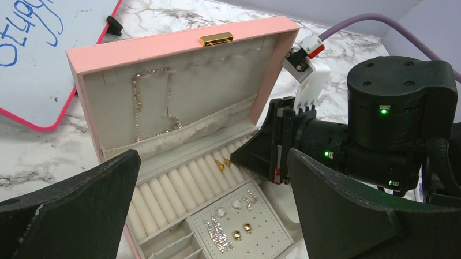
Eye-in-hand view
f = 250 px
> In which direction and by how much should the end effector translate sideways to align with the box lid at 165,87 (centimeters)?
About 5.0 centimeters left.
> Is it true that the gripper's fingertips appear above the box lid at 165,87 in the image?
No.
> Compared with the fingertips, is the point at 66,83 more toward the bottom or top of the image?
The point at 66,83 is closer to the top edge than the fingertips.
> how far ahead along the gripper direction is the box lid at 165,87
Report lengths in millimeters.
That'd be 103 millimeters.
